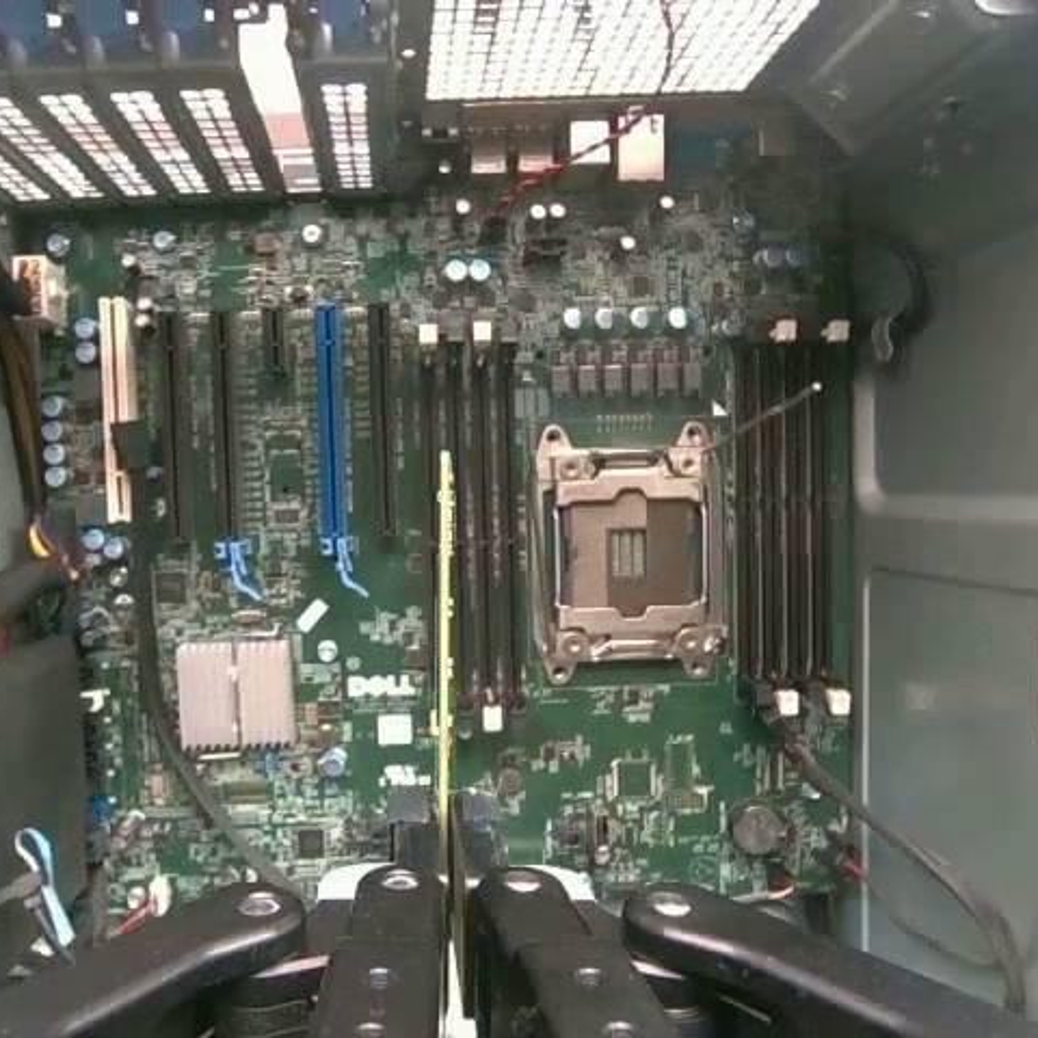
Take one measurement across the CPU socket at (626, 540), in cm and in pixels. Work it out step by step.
Actual size ≈ 8.4 cm
Edges: (625, 449), (629, 661)
Size in pixels = √((629 - 625)² + (661 - 449)²) = 212 px
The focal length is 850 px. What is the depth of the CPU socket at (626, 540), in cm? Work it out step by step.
Distance from the camera = focal length · actual size / size in pixels = 850 · 8.4 / 212 = 33.7 cm
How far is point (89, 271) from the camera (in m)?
0.335
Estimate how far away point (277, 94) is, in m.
0.247
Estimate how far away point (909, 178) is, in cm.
29.7
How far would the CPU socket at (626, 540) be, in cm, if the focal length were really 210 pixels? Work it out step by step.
Distance from the camera = focal length · actual size / size in pixels = 210 · 8.4 / 212 = 8.3 cm
